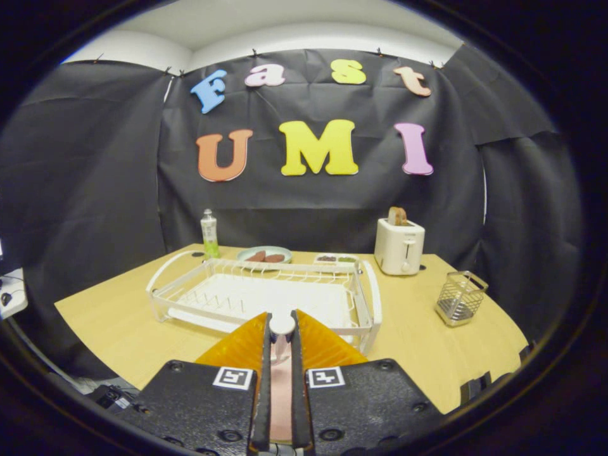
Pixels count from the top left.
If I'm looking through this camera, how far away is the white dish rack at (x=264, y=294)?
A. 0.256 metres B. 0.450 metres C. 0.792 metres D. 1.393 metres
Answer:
B
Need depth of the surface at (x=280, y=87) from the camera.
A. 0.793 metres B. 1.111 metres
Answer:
A
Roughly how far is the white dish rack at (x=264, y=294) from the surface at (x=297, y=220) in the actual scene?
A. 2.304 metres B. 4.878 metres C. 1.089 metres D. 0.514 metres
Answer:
D
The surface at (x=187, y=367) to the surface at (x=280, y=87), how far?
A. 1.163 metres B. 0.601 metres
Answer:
A
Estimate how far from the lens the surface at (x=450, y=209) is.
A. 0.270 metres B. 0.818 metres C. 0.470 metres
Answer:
B
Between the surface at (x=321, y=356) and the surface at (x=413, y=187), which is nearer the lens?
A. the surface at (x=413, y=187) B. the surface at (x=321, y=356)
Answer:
B
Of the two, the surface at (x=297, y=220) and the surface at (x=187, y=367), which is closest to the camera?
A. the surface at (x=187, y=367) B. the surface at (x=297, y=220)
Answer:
A
